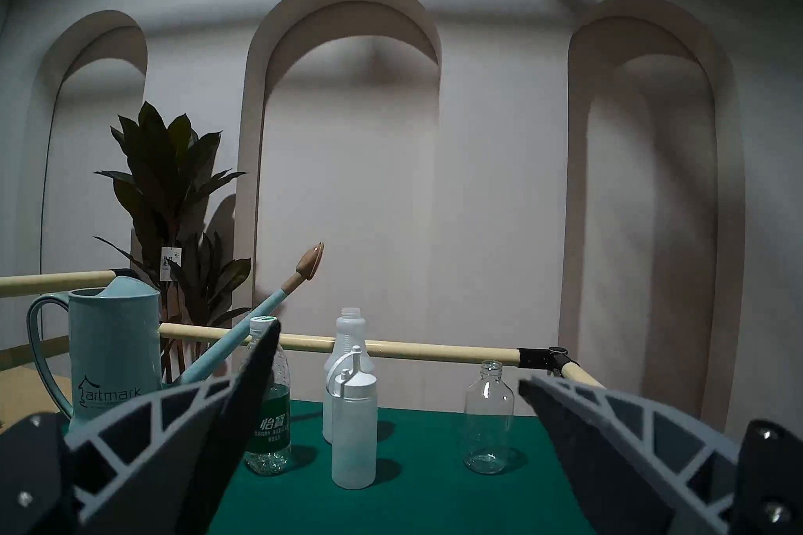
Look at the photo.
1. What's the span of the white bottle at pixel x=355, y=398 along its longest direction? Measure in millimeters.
158
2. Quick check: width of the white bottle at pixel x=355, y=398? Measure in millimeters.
49
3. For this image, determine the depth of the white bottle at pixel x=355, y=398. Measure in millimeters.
414
